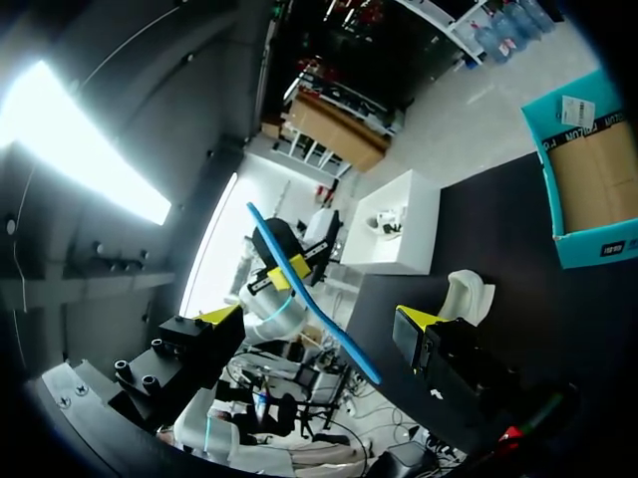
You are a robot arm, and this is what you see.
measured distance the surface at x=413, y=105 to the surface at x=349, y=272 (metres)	2.89
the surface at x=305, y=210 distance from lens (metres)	5.06
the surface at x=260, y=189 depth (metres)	4.81
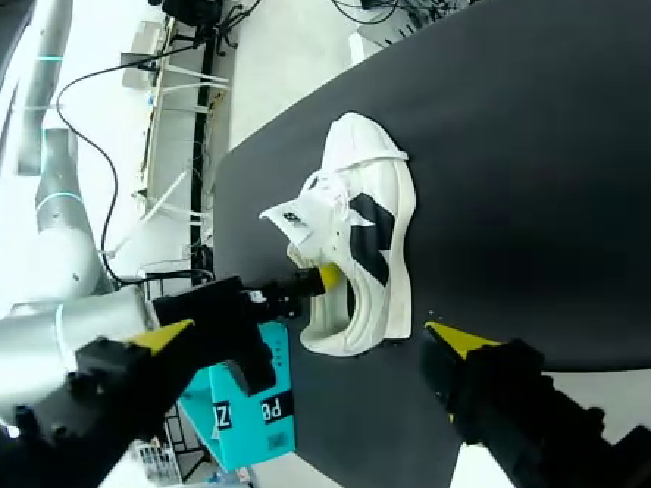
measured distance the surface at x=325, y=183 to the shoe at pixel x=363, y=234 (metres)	0.07
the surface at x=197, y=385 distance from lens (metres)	0.80
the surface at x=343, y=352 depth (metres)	0.32
